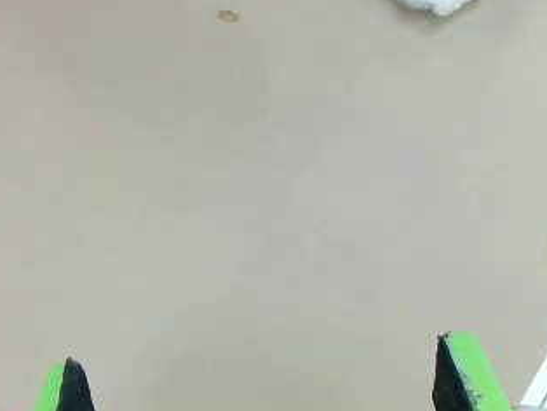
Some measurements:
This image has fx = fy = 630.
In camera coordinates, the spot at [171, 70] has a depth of 18.7 inches.
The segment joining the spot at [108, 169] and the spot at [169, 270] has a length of 3.5 inches.
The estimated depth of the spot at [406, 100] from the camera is 19.0 inches.
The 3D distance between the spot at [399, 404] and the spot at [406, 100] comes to 9.1 inches.
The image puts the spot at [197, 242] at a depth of 17.9 inches.
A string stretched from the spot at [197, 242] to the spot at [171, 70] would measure 5.3 inches.
